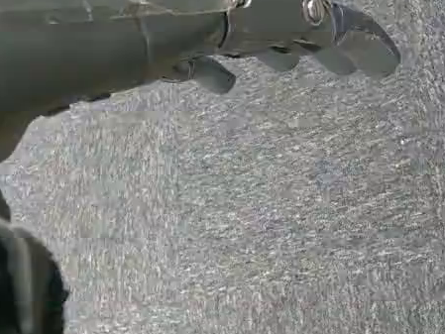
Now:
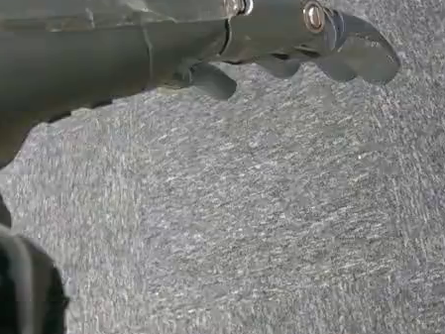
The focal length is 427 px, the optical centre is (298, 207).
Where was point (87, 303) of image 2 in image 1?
[121, 275]
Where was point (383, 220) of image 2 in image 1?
[423, 208]
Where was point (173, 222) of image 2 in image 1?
[208, 199]
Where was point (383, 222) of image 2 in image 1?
[423, 210]
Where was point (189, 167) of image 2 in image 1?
[227, 144]
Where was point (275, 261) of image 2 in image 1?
[308, 244]
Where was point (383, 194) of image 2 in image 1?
[424, 182]
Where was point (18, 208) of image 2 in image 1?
[60, 179]
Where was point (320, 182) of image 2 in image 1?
[359, 166]
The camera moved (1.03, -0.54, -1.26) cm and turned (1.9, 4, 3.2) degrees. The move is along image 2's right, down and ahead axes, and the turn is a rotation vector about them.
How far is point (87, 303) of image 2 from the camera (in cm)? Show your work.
In image 1: (121, 275)
Lens distortion: small
With the camera's turn undone = (121, 275) rotated by (-1.9, -4, -3.2) degrees = (88, 303)
Disparity in x = 88 − 87 = 1 px, too small to triangulate
Estimated depth ≈ 80.7 cm
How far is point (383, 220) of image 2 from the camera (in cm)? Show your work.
In image 1: (423, 208)
Lens distortion: small
With the camera's turn undone = (423, 208) rotated by (-1.9, -4, -3.2) degrees = (392, 216)
Disparity in x = 392 − 383 = 9 px, too small to triangulate
Estimated depth ≈ 59.8 cm
